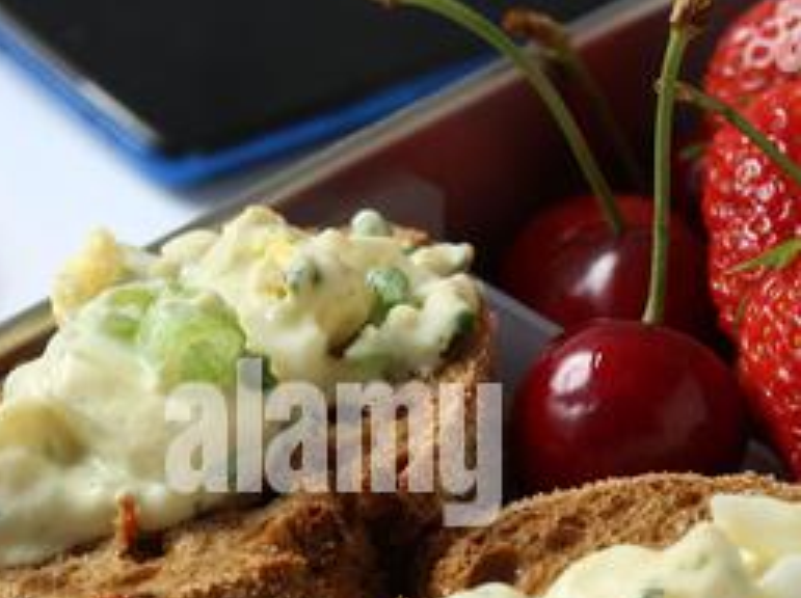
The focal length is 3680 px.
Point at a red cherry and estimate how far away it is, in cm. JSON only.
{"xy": [624, 406], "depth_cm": 42.6}
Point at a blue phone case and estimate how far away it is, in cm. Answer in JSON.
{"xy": [138, 151], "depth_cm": 53.1}
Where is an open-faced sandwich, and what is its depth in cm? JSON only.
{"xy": [157, 549], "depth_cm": 39.7}
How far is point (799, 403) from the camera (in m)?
0.432
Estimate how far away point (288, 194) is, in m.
0.465
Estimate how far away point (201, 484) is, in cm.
39.6
